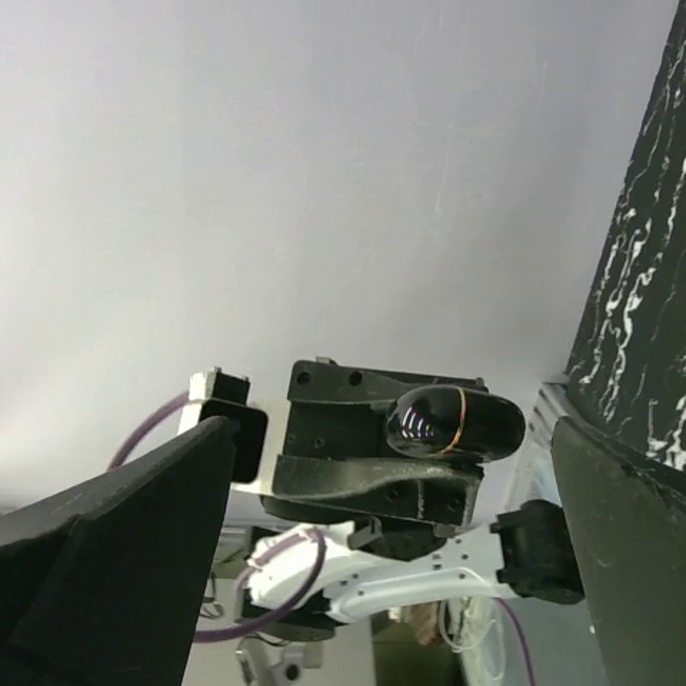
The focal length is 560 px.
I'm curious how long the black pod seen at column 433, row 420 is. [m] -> It's 0.05 meters long.
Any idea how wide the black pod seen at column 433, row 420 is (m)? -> 0.02 meters
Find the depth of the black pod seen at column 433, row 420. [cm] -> Estimated at 18 centimeters.
